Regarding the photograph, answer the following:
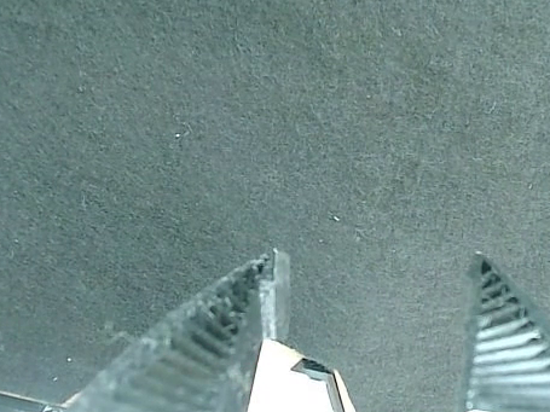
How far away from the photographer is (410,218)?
208 mm

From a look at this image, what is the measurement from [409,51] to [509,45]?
0.035m

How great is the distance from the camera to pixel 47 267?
0.726 feet

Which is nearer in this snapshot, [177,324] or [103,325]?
[177,324]

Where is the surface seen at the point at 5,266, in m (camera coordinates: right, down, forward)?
(-0.105, 0.023, 0.222)

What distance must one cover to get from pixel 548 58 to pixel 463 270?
0.084 metres

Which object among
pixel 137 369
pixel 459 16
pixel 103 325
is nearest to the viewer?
pixel 137 369

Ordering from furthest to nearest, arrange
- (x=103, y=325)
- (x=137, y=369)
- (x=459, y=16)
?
(x=103, y=325)
(x=459, y=16)
(x=137, y=369)

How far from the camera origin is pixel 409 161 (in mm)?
202

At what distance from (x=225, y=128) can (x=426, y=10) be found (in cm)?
8.2

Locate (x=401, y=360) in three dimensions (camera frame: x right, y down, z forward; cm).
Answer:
(5.2, 6.4, 22.7)

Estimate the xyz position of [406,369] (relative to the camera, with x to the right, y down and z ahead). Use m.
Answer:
(0.055, 0.067, 0.228)

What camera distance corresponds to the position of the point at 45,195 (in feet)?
0.696

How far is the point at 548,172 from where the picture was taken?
20.1cm

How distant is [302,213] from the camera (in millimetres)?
209

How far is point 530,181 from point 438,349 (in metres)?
0.077

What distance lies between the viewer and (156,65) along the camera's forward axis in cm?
19.5

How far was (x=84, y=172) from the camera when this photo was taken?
20.9cm

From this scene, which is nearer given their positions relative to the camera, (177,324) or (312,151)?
(177,324)

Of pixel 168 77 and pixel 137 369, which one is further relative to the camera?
pixel 168 77

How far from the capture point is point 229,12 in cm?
18.8

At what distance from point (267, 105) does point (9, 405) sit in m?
0.165

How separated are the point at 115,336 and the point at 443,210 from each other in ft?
0.460
